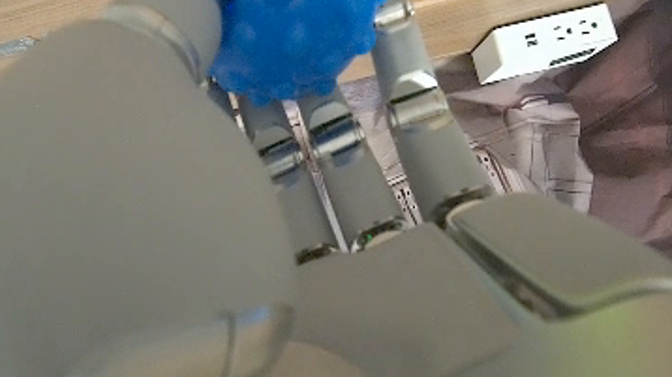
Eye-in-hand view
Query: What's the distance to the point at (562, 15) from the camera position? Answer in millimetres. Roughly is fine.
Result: 511 millimetres
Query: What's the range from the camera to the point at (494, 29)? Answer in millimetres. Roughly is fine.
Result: 520 millimetres
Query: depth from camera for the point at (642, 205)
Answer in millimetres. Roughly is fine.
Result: 580 millimetres
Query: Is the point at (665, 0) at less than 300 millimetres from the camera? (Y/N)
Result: N
